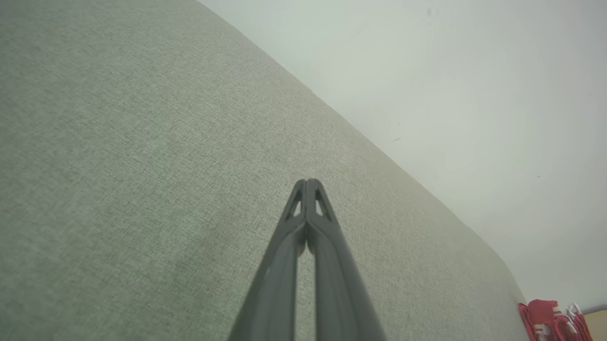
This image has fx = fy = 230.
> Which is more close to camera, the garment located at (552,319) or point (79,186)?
Looks like point (79,186).
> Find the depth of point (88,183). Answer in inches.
Point (88,183) sits about 5.2 in away.
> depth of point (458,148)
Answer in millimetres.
Roughly 635 mm from the viewpoint.
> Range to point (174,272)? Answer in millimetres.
The camera is 136 mm from point (174,272).
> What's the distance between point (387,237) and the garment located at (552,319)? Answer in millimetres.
Roughly 413 mm.
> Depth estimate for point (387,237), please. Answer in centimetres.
Close to 27.5 cm.
